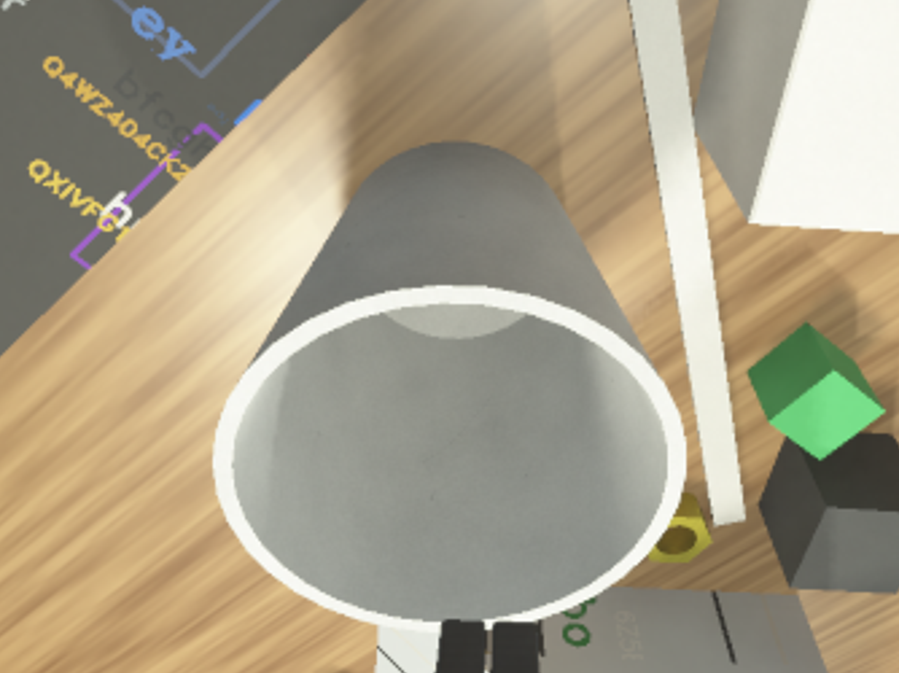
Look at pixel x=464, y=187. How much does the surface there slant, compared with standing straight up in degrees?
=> 8
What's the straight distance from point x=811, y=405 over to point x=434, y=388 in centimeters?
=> 9.3
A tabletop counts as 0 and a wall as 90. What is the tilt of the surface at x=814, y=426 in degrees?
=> 0
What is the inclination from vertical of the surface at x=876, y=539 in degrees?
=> 90
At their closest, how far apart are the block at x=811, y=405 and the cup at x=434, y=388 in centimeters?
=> 5.6
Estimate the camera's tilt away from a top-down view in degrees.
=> 35
